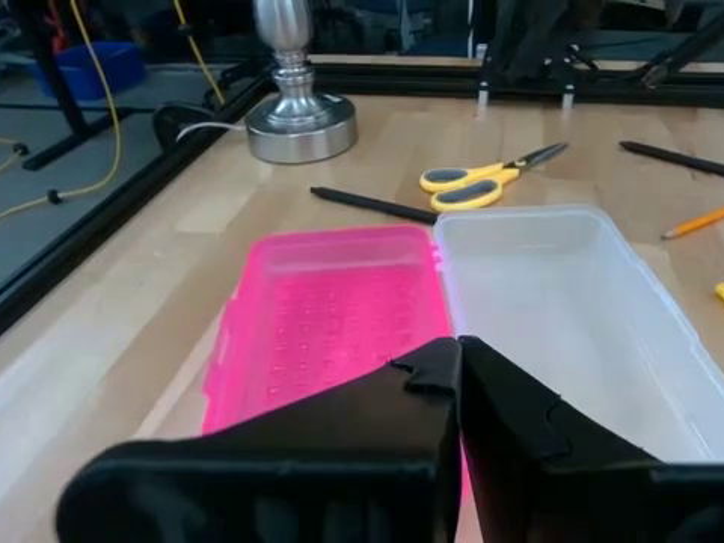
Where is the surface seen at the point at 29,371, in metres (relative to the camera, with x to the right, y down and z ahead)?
(-0.221, 0.067, 0.341)

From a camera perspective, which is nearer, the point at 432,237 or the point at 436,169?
the point at 432,237

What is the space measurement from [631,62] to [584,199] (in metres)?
0.381

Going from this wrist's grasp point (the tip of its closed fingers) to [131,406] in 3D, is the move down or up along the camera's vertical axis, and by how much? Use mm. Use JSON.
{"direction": "down", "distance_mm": 63}

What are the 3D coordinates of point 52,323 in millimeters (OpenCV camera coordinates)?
(-228, 39, 377)

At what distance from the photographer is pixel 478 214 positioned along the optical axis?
37.2 cm

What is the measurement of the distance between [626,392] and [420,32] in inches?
91.30

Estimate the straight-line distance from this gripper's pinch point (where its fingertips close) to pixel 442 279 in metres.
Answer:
0.221

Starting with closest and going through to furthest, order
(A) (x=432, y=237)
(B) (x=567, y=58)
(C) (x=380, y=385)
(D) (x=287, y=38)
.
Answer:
(C) (x=380, y=385)
(A) (x=432, y=237)
(D) (x=287, y=38)
(B) (x=567, y=58)

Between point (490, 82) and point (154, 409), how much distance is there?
0.563 meters

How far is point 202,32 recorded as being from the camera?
88.92 inches

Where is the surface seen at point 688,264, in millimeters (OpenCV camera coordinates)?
(257, -5, 363)

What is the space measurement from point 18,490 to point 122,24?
392.6 cm

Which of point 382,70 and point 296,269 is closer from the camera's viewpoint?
point 296,269

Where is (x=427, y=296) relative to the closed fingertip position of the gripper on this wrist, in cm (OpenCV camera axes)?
(3.0, -0.2, 24.9)

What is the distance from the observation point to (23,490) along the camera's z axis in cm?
27.3

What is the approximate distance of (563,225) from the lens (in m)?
0.374

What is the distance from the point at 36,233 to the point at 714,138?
249.5 centimetres

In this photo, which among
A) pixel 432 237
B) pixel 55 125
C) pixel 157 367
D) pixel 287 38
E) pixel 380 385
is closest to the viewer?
pixel 380 385

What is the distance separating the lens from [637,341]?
1.008 ft

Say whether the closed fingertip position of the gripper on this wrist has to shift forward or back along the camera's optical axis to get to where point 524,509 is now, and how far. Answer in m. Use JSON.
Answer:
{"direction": "back", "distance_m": 0.047}

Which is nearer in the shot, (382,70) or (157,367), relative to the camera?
(157,367)

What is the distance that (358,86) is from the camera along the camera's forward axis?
703 millimetres

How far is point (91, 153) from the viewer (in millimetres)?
2865

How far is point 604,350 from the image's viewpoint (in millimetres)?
305

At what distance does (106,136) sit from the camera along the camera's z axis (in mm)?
3028

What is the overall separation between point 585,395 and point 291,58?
44.0cm
